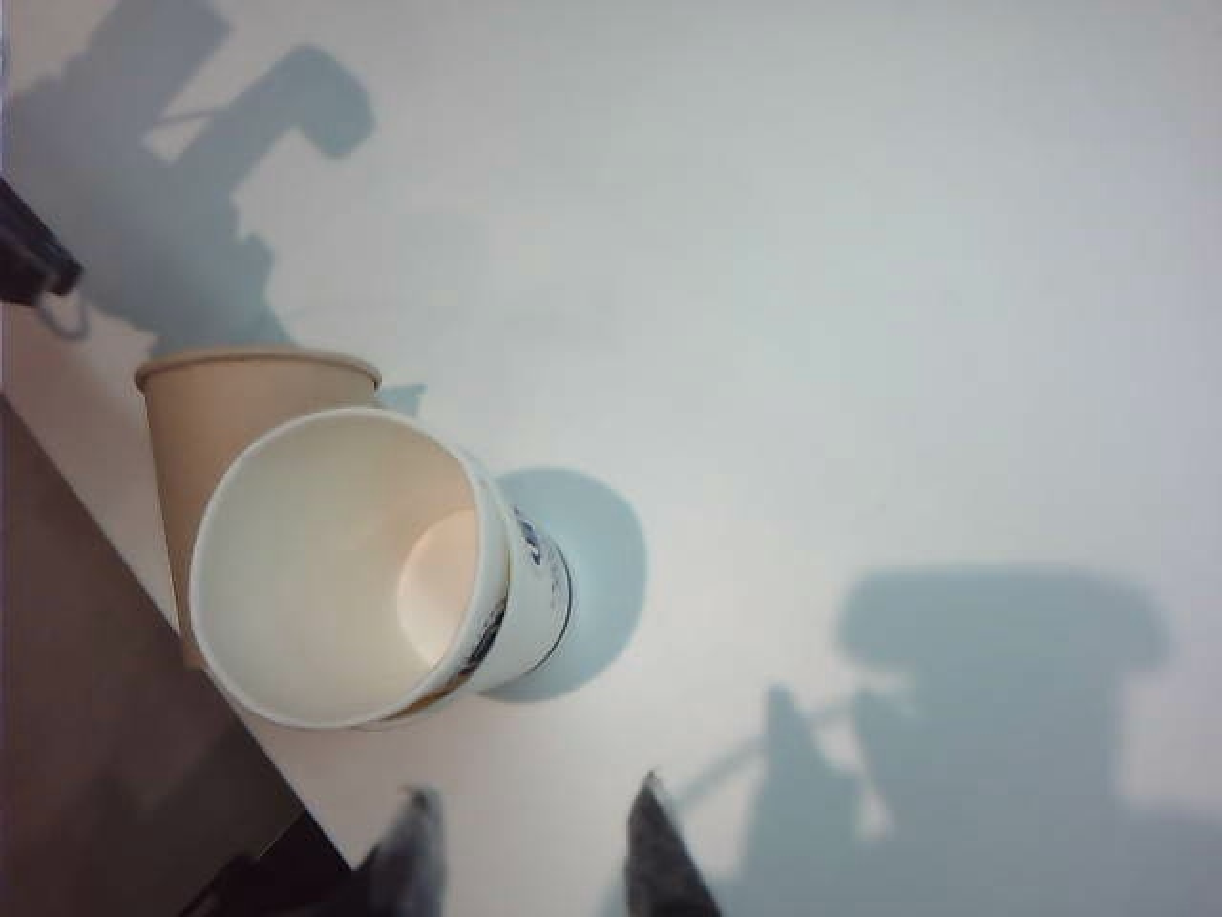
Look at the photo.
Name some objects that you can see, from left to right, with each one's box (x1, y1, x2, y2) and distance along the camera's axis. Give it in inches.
brown paper cup: [136, 346, 380, 667], 10.3 in
white paper cup: [189, 407, 569, 728], 8.9 in

